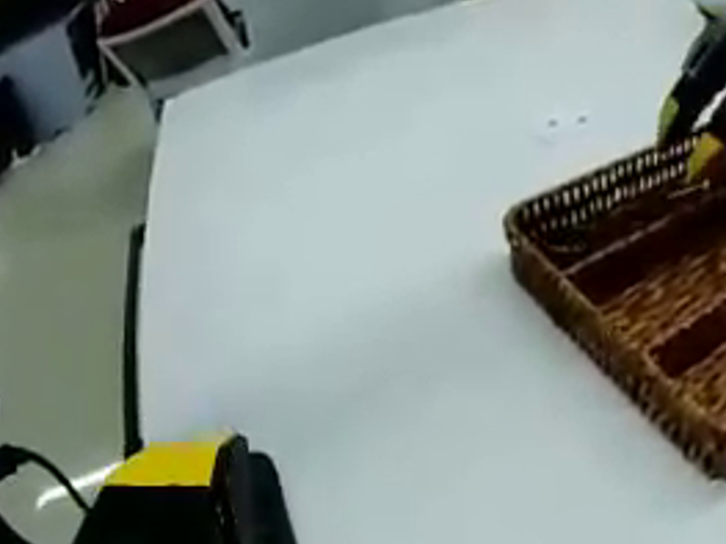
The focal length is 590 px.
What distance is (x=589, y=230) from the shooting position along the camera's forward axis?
0.44 metres

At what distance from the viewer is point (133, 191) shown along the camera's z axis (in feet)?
9.51

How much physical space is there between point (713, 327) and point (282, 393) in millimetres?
297

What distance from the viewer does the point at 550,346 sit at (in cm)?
38.0

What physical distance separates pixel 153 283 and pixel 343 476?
31.8cm

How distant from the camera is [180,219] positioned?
0.66 meters

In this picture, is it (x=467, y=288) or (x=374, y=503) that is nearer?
(x=374, y=503)

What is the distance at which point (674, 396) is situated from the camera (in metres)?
0.27

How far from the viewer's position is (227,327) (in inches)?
19.30

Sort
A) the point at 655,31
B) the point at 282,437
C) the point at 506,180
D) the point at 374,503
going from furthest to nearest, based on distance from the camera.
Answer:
the point at 655,31
the point at 506,180
the point at 282,437
the point at 374,503

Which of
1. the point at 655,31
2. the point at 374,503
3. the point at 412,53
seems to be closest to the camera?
the point at 374,503

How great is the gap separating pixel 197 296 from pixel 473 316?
0.26 meters

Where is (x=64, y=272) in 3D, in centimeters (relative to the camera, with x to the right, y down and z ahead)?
(-142.9, 4.8, 249.4)

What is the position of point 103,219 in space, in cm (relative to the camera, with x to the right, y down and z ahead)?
(-135.1, -21.2, 277.2)

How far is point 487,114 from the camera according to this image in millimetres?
663

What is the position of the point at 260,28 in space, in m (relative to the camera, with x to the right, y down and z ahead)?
(-0.230, -0.468, 1.096)

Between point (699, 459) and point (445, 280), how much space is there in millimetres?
242

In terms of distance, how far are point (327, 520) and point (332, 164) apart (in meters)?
0.42

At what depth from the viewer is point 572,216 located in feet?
1.46

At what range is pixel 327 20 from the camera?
1.10 m

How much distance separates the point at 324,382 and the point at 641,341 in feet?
0.73

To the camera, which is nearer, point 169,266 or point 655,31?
point 169,266

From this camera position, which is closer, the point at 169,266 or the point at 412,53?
the point at 169,266
